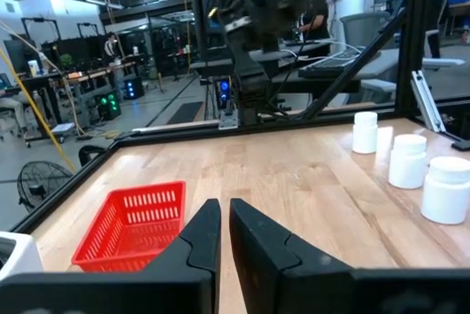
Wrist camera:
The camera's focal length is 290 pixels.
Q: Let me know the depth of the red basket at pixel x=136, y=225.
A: roughly 0.411 m
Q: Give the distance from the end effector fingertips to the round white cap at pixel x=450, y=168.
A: roughly 0.331 m
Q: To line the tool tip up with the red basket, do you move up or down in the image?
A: down
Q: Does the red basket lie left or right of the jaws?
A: left
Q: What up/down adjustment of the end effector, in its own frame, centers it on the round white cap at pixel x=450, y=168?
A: down: 0.060 m
